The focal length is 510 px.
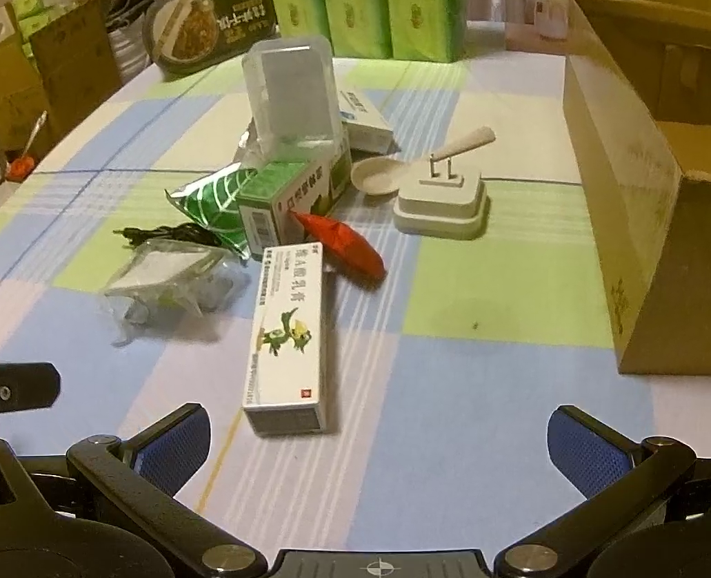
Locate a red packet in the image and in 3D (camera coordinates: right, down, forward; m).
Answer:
(342, 246), at (-0.008, -0.026, 0.315)

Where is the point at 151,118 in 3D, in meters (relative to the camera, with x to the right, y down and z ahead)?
(-0.253, -0.208, 0.578)

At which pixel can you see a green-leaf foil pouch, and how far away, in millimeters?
(216, 197), 370 millimeters

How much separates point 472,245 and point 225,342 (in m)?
0.176

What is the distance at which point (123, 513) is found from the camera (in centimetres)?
6.7

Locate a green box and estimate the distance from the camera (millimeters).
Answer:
[290, 197], 338 millimeters

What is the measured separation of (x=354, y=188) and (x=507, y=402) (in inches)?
8.96

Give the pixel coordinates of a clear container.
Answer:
[290,90]

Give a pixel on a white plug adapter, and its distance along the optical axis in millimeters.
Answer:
(442, 201), 347 millimeters

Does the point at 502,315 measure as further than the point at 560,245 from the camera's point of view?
No

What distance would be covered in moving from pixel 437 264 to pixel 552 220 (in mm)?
98

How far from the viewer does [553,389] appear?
0.258m

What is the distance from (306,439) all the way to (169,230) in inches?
8.18

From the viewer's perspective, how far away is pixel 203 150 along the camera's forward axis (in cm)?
49.9

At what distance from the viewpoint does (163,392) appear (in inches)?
11.25

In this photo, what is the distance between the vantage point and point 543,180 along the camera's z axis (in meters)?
0.395

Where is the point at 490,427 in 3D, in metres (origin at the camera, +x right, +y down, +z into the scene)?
(0.067, 0.069, 0.247)

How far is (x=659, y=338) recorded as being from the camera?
0.230m

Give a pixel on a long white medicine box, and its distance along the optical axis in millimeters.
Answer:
(290, 332), 273 millimeters

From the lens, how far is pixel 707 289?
0.201 m

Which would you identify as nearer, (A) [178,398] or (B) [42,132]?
(A) [178,398]

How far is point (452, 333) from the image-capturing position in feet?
0.969

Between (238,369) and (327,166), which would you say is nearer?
(238,369)
